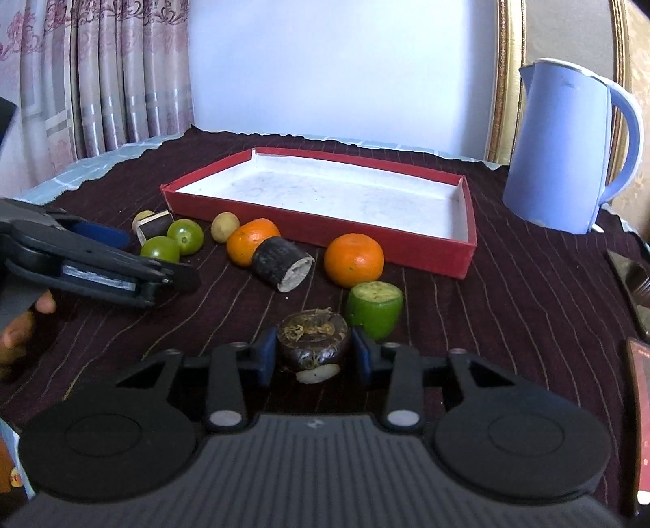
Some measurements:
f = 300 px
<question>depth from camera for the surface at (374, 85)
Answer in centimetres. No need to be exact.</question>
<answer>The camera is 83 cm from the surface at (374, 85).</answer>
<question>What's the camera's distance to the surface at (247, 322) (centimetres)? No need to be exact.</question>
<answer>About 19 cm from the camera.</answer>
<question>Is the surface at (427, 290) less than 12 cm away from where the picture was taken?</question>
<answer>Nope.</answer>
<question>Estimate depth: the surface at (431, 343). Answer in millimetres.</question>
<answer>Approximately 166 mm.</answer>
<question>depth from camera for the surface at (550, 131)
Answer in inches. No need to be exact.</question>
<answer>That's 11 in.</answer>
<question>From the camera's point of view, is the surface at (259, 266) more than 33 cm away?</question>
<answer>Nope.</answer>
